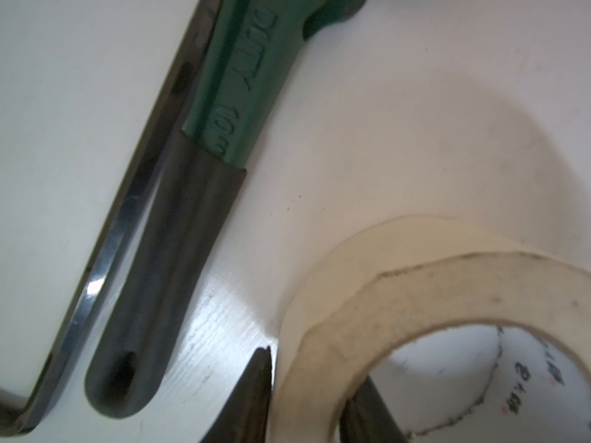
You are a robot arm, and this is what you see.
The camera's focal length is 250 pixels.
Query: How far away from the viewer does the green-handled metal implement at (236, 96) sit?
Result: 7.5 centimeters from the camera.
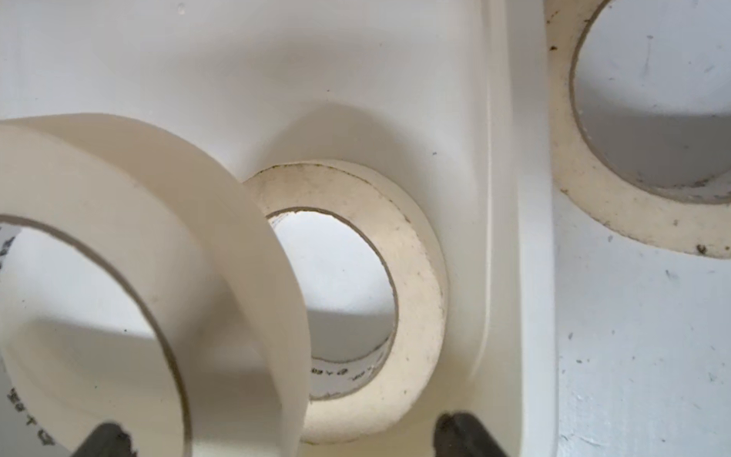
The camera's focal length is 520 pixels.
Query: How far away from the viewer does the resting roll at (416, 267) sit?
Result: 22.4 centimeters from the camera.
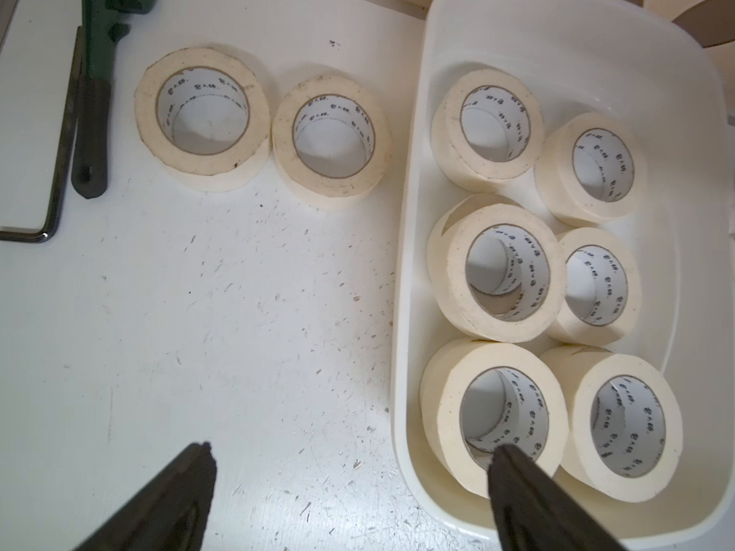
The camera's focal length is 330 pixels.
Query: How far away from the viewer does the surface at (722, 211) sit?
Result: 35.5 centimeters from the camera.
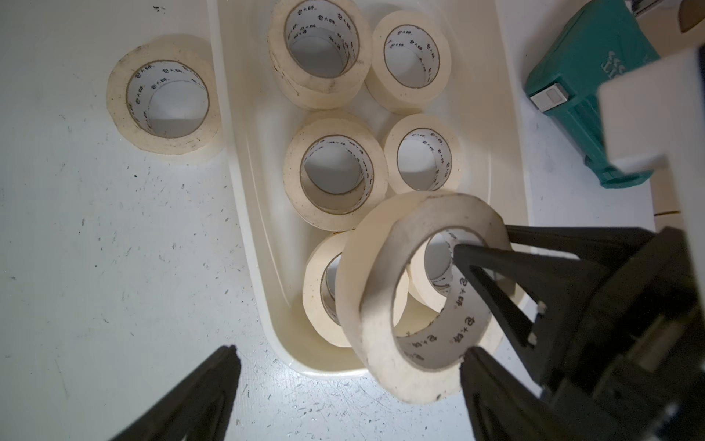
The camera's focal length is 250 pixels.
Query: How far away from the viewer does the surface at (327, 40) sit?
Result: 33.0 centimeters from the camera.
